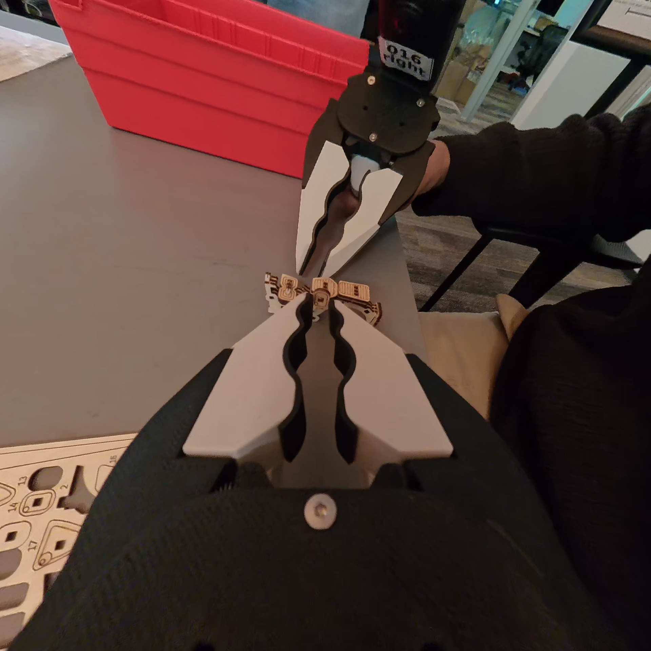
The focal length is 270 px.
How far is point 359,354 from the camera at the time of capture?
9.5cm

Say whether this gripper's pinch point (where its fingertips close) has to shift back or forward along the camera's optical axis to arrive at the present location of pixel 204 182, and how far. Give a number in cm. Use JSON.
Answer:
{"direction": "forward", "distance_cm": 13.4}

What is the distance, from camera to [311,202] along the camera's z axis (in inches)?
8.26

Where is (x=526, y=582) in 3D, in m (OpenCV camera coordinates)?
(0.031, 0.040, 0.042)

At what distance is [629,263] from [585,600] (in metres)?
0.499

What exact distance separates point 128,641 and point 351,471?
0.143 meters

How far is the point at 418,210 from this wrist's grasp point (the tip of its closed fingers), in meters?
0.223

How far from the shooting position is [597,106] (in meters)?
0.520

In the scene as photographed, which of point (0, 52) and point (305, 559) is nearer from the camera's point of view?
point (305, 559)

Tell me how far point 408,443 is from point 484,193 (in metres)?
0.313

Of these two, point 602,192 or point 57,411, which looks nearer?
point 57,411

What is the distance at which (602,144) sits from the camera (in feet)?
0.885

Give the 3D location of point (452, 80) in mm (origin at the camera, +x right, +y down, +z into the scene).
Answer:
(1564, -3006, 3356)

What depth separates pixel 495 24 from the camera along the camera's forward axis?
11.466 ft

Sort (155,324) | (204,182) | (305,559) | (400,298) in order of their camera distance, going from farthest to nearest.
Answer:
(204,182)
(400,298)
(155,324)
(305,559)

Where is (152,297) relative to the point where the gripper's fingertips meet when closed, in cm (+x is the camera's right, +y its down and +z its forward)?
(-12.6, -0.6, 4.6)

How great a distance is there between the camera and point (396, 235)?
0.317 m

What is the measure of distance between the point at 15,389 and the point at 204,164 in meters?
0.268

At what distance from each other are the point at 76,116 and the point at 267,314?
32.6 centimetres

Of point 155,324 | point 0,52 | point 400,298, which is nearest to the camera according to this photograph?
point 155,324

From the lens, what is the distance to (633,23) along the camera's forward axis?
44.2 centimetres

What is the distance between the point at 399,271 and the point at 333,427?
0.578ft

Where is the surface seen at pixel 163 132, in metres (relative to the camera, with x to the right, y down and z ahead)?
(-0.178, -0.211, 0.299)

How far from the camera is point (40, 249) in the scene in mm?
199

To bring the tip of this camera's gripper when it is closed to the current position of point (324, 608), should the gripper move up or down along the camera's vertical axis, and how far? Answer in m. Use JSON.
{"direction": "down", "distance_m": 0.056}

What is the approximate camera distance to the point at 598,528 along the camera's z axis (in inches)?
7.36

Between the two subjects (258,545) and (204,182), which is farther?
(204,182)
